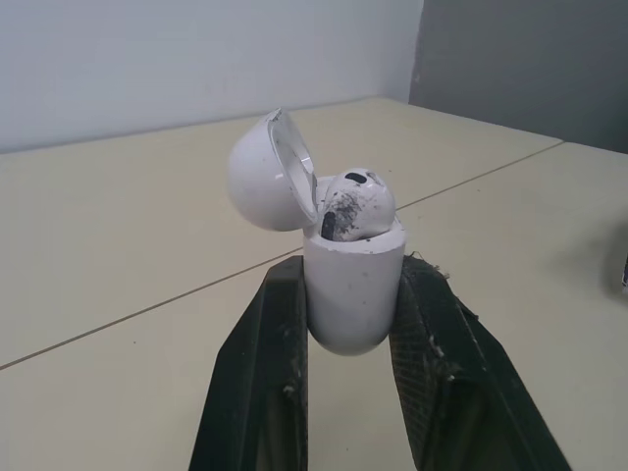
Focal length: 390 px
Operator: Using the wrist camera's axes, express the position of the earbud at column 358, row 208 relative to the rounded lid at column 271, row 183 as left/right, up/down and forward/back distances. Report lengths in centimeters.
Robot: Right by 1.5 cm / down by 0.4 cm / forward by 0.5 cm.
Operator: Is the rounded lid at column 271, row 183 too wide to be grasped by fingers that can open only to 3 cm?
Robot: No.
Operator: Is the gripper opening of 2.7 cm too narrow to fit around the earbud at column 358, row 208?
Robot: No.
